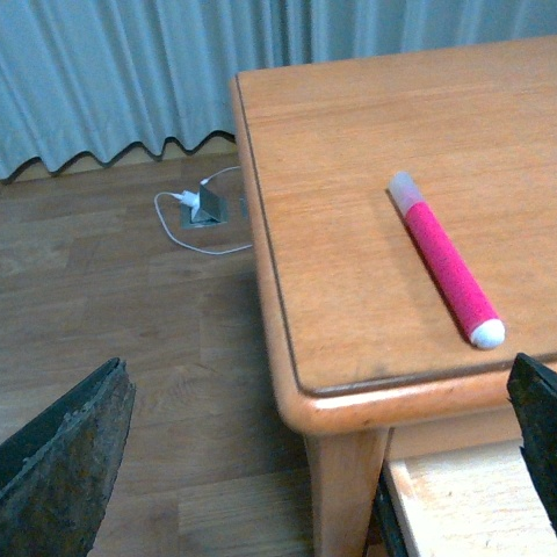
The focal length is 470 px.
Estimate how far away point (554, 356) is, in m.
0.209
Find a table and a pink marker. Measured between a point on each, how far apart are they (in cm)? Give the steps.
Table: pixel (362, 105), depth: about 43.7 cm
Pink marker: pixel (446, 261), depth: about 23.9 cm
Gap in the image plane: about 15.9 cm
Depth gap = 43.7 - 23.9 = 19.8 cm
Straight-line distance = sqrt(gap in the image plane^2 + depth gap^2) = sqrt(15.9^2 + 19.8^2) = 25.4 cm
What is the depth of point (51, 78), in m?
1.295
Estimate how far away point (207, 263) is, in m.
1.101
